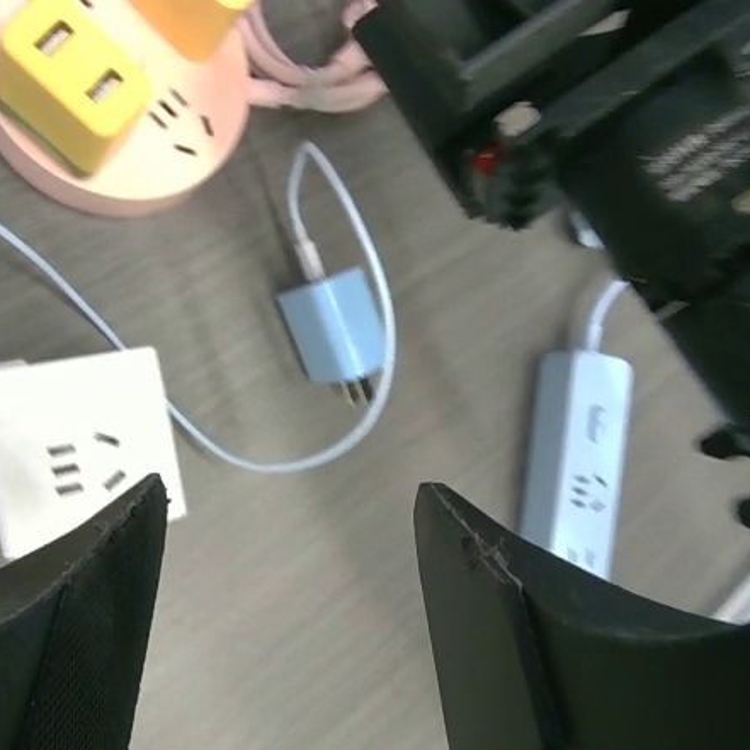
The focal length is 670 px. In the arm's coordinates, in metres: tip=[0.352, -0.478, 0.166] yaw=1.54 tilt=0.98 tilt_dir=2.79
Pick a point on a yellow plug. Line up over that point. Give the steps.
Yellow plug: pixel (65, 77)
Going straight down, the gripper lands at: (153, 464)
Gap right in the image ≈ -0.044 m
Gap up in the image ≈ 0.118 m
Image right, in the arm's axes = (cos(yaw), sin(yaw)) = (cos(1.54), sin(1.54)) = (0.031, 1.000)
Image up, in the arm's axes = (-sin(yaw), cos(yaw)) = (-1.000, 0.031)
Move = gap right * image right + gap up * image up = -0.044 * (0.031, 1.000) + 0.118 * (-1.000, 0.031) = (-0.119, -0.040) m
Goal = tip + move = (0.352, -0.478) + (-0.119, -0.040) = (0.233, -0.518) m
Length of the move = sqrt((-0.119)^2 + (-0.040)^2) = 0.126 m
Lined up to begin with (within 0.02 m)? 0.126 >= 0.02, so no
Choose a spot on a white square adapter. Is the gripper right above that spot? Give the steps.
White square adapter: pixel (73, 429)
Going straight down, the gripper lands at: (153, 464)
Gap right in the image ≈ -0.038 m
Gap up in the image ≈ 0.015 m
Image right, in the arm's axes = (cos(yaw), sin(yaw)) = (cos(1.54), sin(1.54)) = (0.031, 1.000)
Image up, in the arm's axes = (-sin(yaw), cos(yaw)) = (-1.000, 0.031)
Move = gap right * image right + gap up * image up = -0.038 * (0.031, 1.000) + 0.015 * (-1.000, 0.031) = (-0.016, -0.038) m
Goal = tip + move = (0.352, -0.478) + (-0.016, -0.038) = (0.336, -0.516) m
Length of the move = sqrt((-0.016)^2 + (-0.038)^2) = 0.041 m
Lined up (within 0.02 m)? 0.041 >= 0.02, so no
